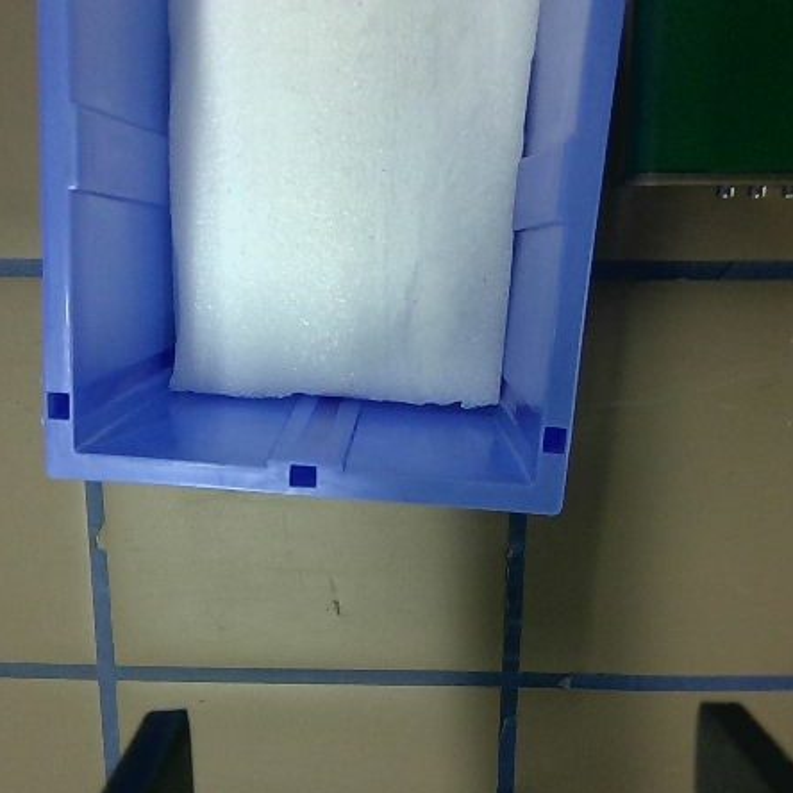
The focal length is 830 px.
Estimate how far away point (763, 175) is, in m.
0.355
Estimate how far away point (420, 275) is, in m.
0.398
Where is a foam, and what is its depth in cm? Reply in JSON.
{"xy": [345, 133], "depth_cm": 38.2}
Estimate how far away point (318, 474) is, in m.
0.321
